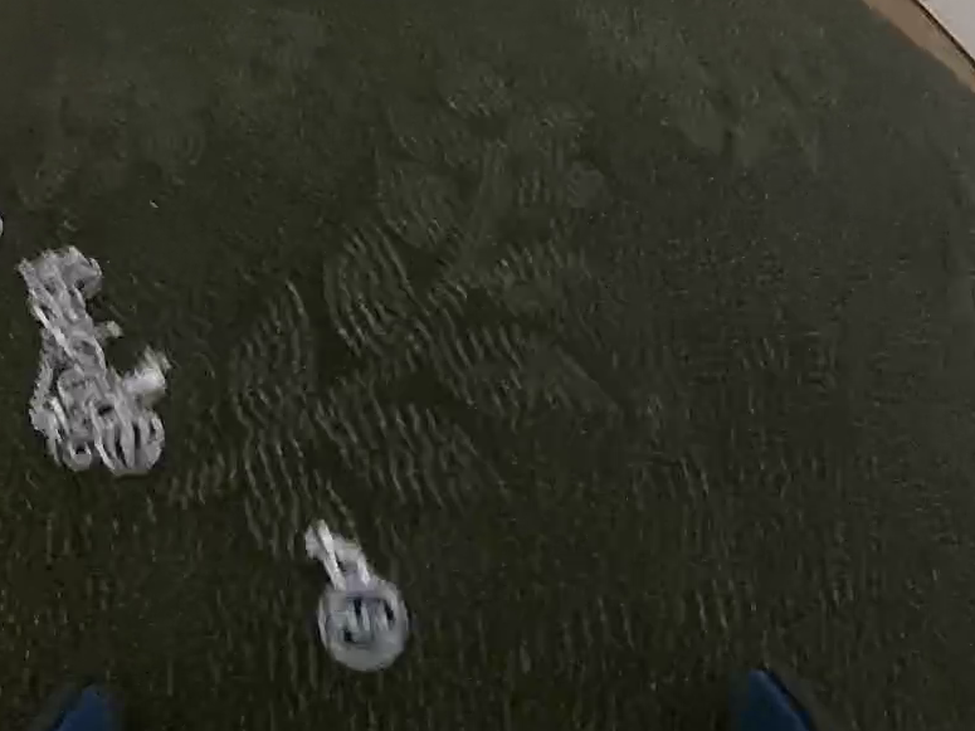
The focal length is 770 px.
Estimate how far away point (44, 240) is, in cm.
15.3
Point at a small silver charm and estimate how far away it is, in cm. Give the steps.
Pixel: (360, 618)
Endpoints: (350, 541), (371, 670)
Span in pixels = sqrt((371 - 350)^2 + (670 - 541)^2) = 131 px
Actual span: about 2.0 cm
Depth = focal length * actual span / span in pixels = 770 * 2.0 / 131 = 11.8 cm
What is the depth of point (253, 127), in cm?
16.9
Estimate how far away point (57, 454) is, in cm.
12.7
